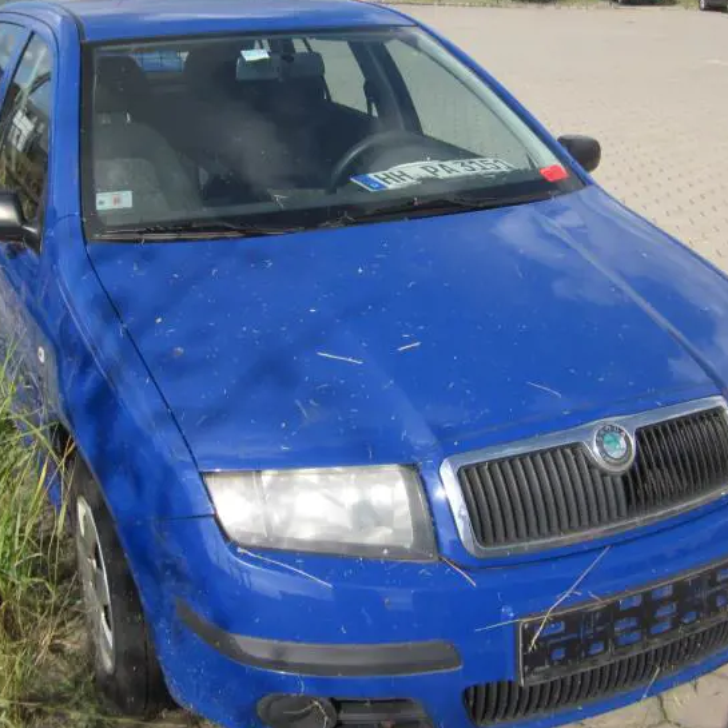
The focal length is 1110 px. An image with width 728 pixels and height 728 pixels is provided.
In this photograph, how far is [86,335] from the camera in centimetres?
277

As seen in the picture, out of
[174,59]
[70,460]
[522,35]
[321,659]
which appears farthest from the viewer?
[522,35]

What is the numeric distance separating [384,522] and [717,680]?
129cm

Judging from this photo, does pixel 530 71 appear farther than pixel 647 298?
Yes

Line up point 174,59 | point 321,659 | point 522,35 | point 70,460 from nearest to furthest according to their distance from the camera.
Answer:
point 321,659 < point 70,460 < point 174,59 < point 522,35

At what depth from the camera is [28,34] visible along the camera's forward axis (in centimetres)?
415

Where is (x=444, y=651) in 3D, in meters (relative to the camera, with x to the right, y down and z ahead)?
(0.16, 0.59, 2.28)

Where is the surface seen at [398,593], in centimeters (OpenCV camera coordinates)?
(7, 46, 225)

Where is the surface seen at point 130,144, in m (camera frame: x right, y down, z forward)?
(-0.71, -0.67, 3.37)

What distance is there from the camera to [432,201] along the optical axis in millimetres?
3370

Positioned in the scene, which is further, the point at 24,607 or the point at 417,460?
the point at 24,607

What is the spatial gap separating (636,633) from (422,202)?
148cm

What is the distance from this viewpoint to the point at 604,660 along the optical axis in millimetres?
2424

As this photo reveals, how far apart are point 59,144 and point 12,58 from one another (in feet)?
3.87

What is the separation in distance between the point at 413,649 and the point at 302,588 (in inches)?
10.2

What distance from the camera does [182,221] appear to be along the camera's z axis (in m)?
3.20

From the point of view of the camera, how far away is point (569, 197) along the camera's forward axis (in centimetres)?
358

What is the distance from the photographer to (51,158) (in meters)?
3.34

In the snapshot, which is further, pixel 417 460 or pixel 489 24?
pixel 489 24

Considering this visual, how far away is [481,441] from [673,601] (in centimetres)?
57

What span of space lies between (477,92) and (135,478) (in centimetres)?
228

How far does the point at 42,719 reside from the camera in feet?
9.23

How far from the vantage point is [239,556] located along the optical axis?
89.5 inches
